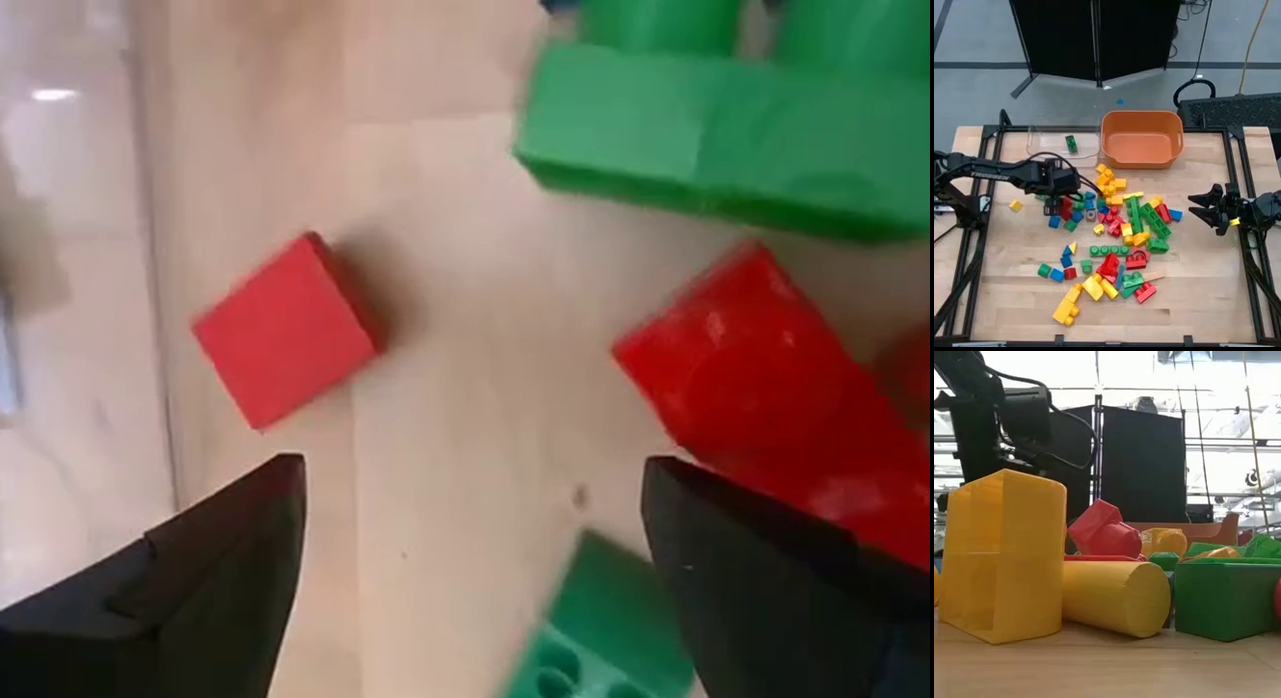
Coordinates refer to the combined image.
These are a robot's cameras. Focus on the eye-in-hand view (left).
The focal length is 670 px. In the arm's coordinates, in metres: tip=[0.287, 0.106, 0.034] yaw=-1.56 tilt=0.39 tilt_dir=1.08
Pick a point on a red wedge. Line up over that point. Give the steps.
Red wedge: pixel (786, 414)
Where the gripper would land: (531, 429)
Gap right in the image ≈ 0.046 m
Gap up in the image ≈ 0.014 m
Image right, in the arm's axes = (cos(yaw), sin(yaw)) = (cos(-1.56), sin(-1.56)) = (0.011, -1.000)
Image up, in the arm's axes = (-sin(yaw), cos(yaw)) = (1.000, 0.011)
Move = gap right × image right + gap up × image up = 0.046 × (0.011, -1.000) + 0.014 × (1.000, 0.011) = (0.015, -0.046) m
New position = tip + move = (0.287, 0.106) + (0.015, -0.046) = (0.302, 0.060) m
Length of the move = √(0.015² + (-0.046)²) = 0.048 m
Lined up before the move (within 0.02 m)? 0.048 ≥ 0.02, so no
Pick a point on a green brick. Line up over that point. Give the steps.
Green brick: pixel (762, 135)
Where the gripper would land: (531, 429)
Gap right in the image ≈ 0.039 m
Gap up in the image ≈ 0.056 m
Image right, in the arm's axes = (cos(yaw), sin(yaw)) = (cos(-1.56), sin(-1.56)) = (0.011, -1.000)
Image up, in the arm's axes = (-sin(yaw), cos(yaw)) = (1.000, 0.011)
Move = gap right × image right + gap up × image up = 0.039 × (0.011, -1.000) + 0.056 × (1.000, 0.011) = (0.056, -0.038) m
New position = tip + move = (0.287, 0.106) + (0.056, -0.038) = (0.343, 0.068) m
Length of the move = √(0.056² + (-0.038)²) = 0.068 m
Lined up before the move (within 0.02 m)? 0.068 ≥ 0.02, so no
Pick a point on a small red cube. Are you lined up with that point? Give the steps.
Small red cube: pixel (285, 329)
Where the gripper would land: (531, 429)
Gap right in the image ≈ -0.050 m
Gap up in the image ≈ 0.025 m
Image right, in the arm's axes = (cos(yaw), sin(yaw)) = (cos(-1.56), sin(-1.56)) = (0.011, -1.000)
Image up, in the arm's axes = (-sin(yaw), cos(yaw)) = (1.000, 0.011)
Move = gap right × image right + gap up × image up = -0.050 × (0.011, -1.000) + 0.025 × (1.000, 0.011) = (0.024, 0.050) m
New position = tip + move = (0.287, 0.106) + (0.024, 0.050) = (0.311, 0.156) m
Length of the move = √(0.024² + 0.050²) = 0.055 m
Lined up (within 0.02 m)? 0.055 ≥ 0.02, so no
